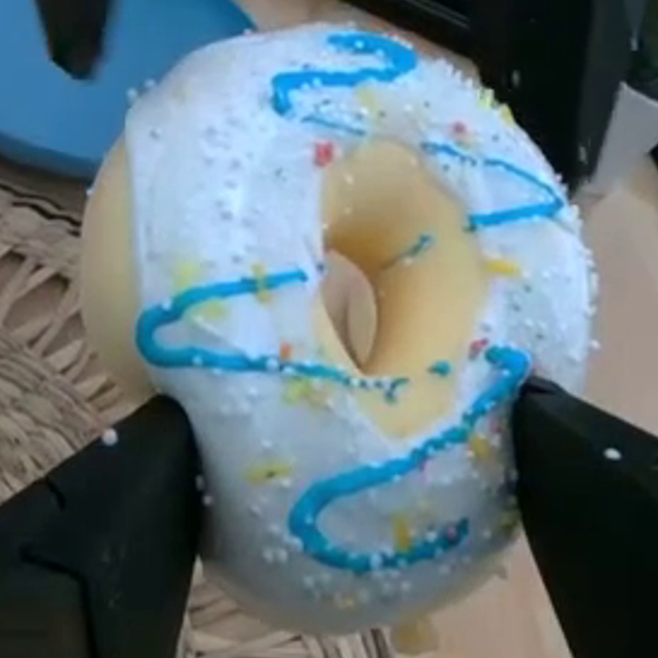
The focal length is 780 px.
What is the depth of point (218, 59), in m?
0.105
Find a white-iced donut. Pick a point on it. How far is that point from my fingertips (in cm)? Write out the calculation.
Where the fingertips would meet: pixel (359, 410), depth ≈ 10.9 cm
White-iced donut: pixel (314, 143), depth ≈ 10.3 cm
Ahead = object depth − fingertip depth = 10.3 − 10.9 = -0.6 cm
Right of the fingertips ≈ -0.6 cm
Down from the fingertips ≈ -3.6 cm
Total distance = √(ahead² + right² + down²) = √((-0.6)² + (-0.6)² + (-3.6)²) = 3.7 cm
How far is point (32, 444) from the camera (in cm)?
22.7
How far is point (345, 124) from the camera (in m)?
0.106
